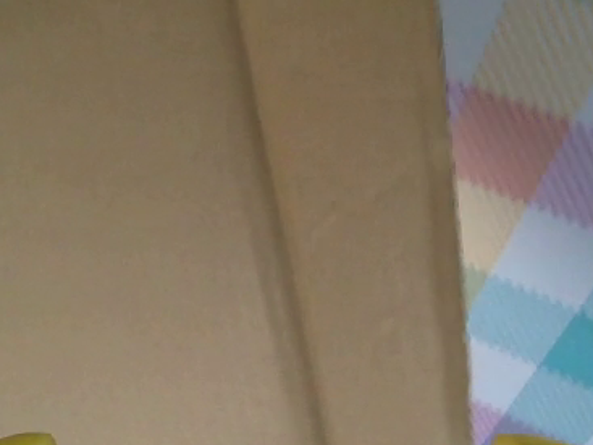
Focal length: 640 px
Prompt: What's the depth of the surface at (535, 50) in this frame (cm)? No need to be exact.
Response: 50 cm

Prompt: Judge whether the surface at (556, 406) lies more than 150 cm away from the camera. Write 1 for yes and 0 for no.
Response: 0

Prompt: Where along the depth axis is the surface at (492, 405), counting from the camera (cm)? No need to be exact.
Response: 72 cm

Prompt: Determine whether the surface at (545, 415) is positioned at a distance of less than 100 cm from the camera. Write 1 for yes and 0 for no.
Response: 1

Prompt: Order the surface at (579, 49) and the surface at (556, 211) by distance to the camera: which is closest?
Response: the surface at (579, 49)

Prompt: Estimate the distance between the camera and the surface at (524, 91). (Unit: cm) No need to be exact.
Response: 52 cm

